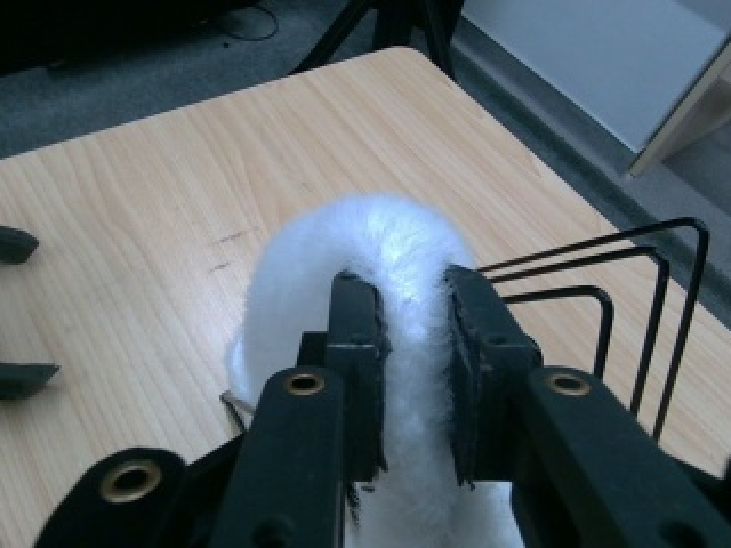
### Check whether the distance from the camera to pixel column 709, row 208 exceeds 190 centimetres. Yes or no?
no

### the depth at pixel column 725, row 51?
104.8 centimetres

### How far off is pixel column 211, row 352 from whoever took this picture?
31.2 centimetres

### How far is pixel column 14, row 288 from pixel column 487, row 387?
34.7 centimetres

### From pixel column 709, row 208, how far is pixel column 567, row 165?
38.8 centimetres

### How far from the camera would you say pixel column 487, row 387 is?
7.4 centimetres

